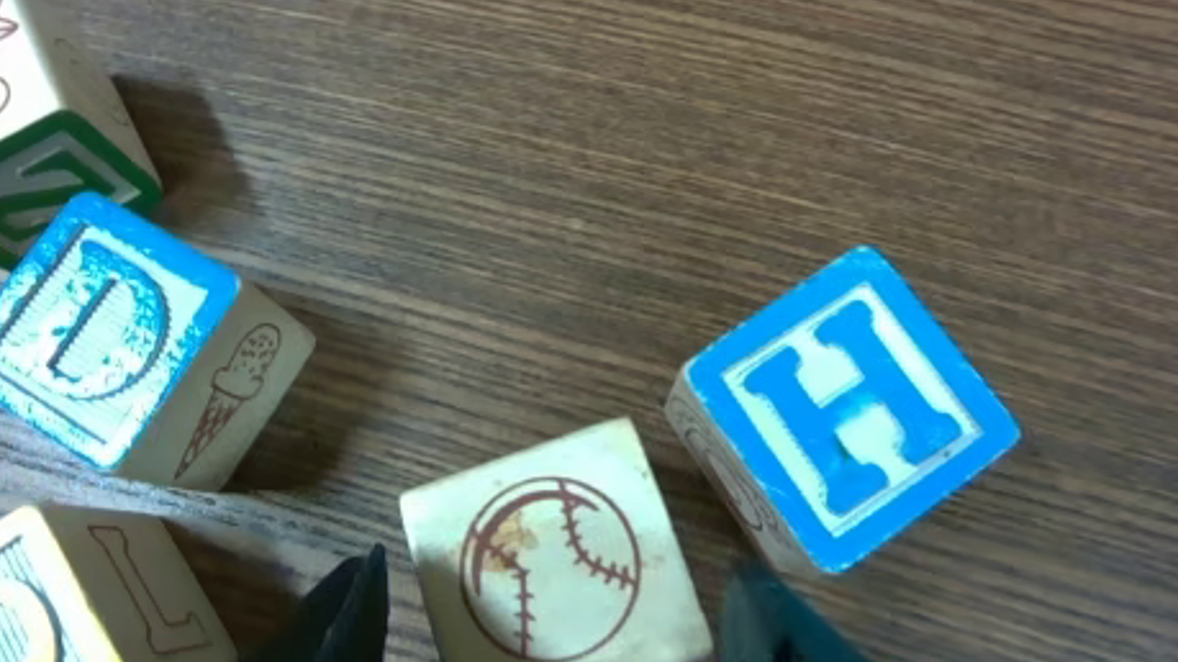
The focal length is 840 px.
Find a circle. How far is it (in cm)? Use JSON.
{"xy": [553, 550], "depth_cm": 9.6}
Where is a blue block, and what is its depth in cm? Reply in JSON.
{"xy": [861, 419], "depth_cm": 10.0}
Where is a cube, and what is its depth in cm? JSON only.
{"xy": [565, 614], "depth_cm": 9.4}
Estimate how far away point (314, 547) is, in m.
0.127
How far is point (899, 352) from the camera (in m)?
0.102
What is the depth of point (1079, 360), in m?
0.130
